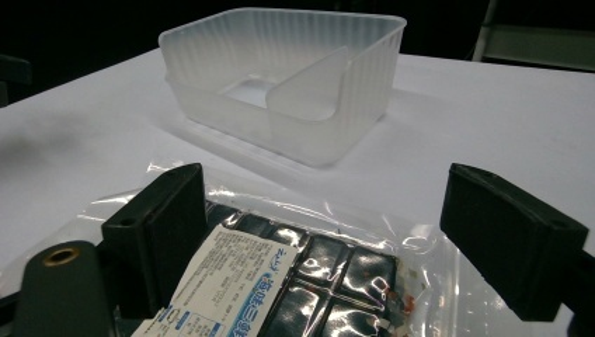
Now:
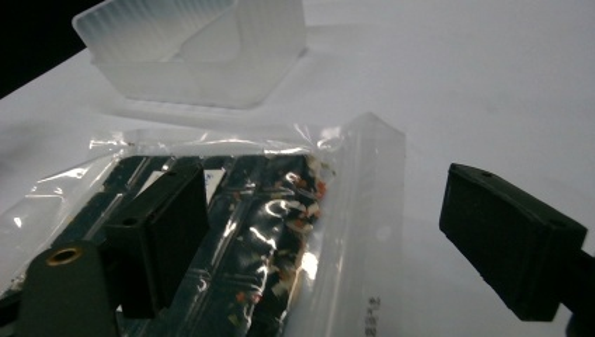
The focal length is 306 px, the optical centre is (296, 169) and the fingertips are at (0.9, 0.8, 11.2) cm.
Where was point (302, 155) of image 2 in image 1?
[391, 257]
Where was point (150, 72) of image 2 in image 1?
[226, 105]
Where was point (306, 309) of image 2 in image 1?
out of view
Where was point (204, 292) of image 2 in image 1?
out of view
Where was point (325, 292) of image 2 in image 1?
out of view
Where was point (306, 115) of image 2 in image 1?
[385, 198]
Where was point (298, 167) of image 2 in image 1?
[388, 274]
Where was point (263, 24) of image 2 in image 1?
[360, 87]
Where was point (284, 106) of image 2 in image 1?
[359, 176]
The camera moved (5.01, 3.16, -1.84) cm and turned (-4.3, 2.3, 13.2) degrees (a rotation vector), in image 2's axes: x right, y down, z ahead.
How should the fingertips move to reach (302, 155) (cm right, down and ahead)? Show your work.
In image 1: (391, 257)
Lens distortion: small
Corrected for the turn = (391, 257) rotated by (4.3, -2.3, -13.2) degrees = (391, 210)
Parallax in x = 391 - 302 = 89 px
Pixels from centre = 391 - 296 = 95 px
Depth = (focal length × move right - pixels from centre × move ahead) / parallax = (306 × 5.01 - 95 × (-1.84)) / 89 = (1533.06 - (-174.8)) / 89 = 1707.86 / 89 = 19.2 cm
Right of the camera = (x - centre x) × depth / focal length = (302 - 296) × 19.2 / 306 = 0.4 cm
Down from the camera = (y - centre y) × depth / focal length = (155 - 169) × 19.2 / 306 = -0.9 cm
From the fingertips = (right, down, depth) - fingertips = (0.4, -0.9, 19.2) - (0.9, 0.8, 11.2) = (-0.5, -1.7, 8.0) cm
Between the fingers? no
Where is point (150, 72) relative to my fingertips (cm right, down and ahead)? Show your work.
In image 1: (226, 105)
Lens distortion: small
Corrected for the turn = (226, 105) rotated by (4.3, -2.3, -13.2) degrees = (196, 100)
Parallax in x = 196 - 150 = 46 px
Pixels from centre = 196 - 296 = -100 px
Depth = (focal length × move right - pixels from centre × move ahead) / parallax = (306 × 5.01 - (-100) × (-1.84)) / 46 = (1533.06 - 184) / 46 = 1349.06 / 46 = 29.3 cm
Right of the camera ≈ -14.1 cm
Down from the camera ≈ -9.4 cm
From the fingertips = (right, down, depth) - fingertips = (-14.1, -9.4, 29.3) - (0.9, 0.8, 11.2) = (-15.0, -10.2, 18.1) cm
Between the fingers? no
